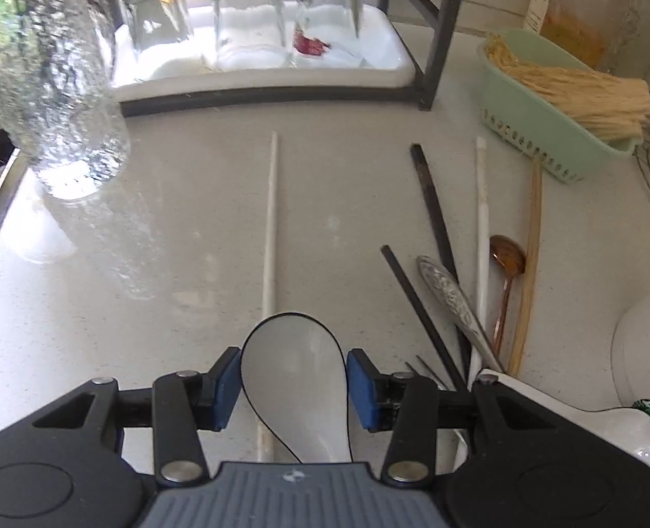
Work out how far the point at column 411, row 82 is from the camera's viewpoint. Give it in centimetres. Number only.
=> 27.9
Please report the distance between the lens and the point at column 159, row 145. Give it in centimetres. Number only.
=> 24.7
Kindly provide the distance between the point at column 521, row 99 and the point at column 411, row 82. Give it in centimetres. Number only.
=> 9.3
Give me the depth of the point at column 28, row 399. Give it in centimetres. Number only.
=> 15.3
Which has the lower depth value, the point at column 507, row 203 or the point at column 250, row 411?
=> point at column 250, row 411
